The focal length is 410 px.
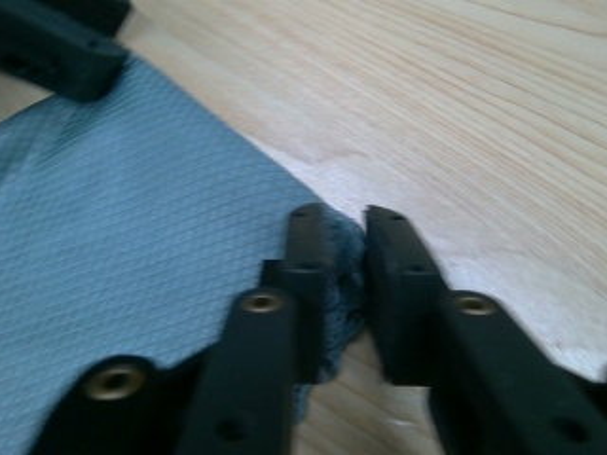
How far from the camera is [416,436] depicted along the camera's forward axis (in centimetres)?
9.5

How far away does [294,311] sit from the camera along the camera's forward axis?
2.70 inches

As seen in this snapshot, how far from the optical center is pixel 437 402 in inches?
2.78

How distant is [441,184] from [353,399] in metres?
0.07

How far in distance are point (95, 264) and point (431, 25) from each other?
0.448ft

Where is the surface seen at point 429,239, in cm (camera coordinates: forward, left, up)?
(11.5, -3.5, -0.3)

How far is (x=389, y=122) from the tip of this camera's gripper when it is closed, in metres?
0.05

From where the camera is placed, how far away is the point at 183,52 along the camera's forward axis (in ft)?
0.50

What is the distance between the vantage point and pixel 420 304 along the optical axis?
0.238 ft

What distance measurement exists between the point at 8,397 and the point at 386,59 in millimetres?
144

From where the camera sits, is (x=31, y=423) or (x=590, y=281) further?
(x=590, y=281)

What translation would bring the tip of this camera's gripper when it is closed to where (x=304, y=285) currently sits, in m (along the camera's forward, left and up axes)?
(-0.041, 0.011, -0.003)

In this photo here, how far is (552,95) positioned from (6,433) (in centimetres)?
17.4

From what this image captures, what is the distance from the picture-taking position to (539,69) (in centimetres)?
13.8

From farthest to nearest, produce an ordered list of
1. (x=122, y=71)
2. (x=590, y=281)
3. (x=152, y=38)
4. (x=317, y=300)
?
(x=152, y=38) → (x=122, y=71) → (x=590, y=281) → (x=317, y=300)

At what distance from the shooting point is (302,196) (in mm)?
103

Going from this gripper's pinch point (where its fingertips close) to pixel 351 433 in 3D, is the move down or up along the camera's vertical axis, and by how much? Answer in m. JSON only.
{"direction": "down", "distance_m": 0.042}

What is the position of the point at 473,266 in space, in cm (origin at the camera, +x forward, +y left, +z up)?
(11.1, -4.6, -1.1)

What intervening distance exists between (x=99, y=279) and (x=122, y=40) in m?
0.10

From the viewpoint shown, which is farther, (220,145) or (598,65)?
(598,65)

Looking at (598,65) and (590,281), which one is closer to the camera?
(590,281)

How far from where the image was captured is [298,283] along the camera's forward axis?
71 mm

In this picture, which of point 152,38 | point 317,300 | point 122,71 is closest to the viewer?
point 317,300

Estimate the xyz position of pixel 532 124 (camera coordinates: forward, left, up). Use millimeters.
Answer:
(129, -72, 33)

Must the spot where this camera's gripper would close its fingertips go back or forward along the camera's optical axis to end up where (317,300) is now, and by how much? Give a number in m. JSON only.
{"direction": "back", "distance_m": 0.041}

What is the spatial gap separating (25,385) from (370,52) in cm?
14.0

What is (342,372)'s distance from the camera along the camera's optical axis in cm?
10.2
